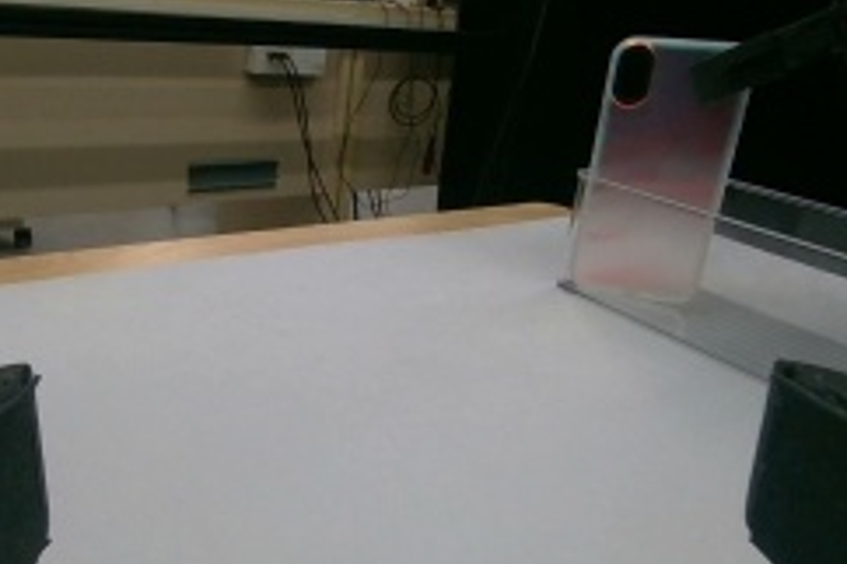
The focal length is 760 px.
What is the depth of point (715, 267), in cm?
45.4
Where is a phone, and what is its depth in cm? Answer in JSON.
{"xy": [652, 180], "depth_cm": 44.5}
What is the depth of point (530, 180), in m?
1.390
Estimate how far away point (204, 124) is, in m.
1.508
